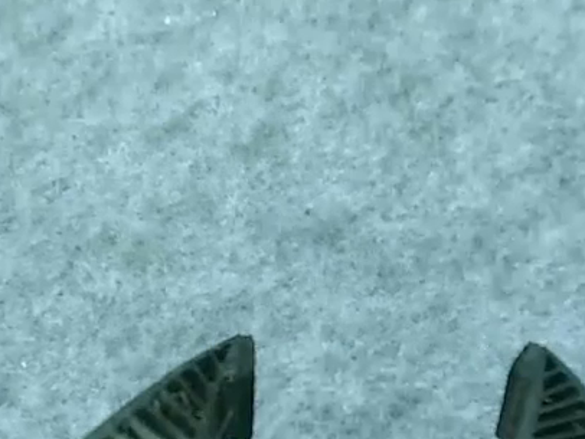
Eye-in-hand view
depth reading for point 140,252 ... 15 centimetres
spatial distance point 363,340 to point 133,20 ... 9 centimetres
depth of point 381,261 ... 14 centimetres
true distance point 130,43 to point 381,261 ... 8 centimetres
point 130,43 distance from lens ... 16 centimetres
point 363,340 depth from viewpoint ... 14 centimetres
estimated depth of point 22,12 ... 17 centimetres
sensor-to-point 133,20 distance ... 16 centimetres
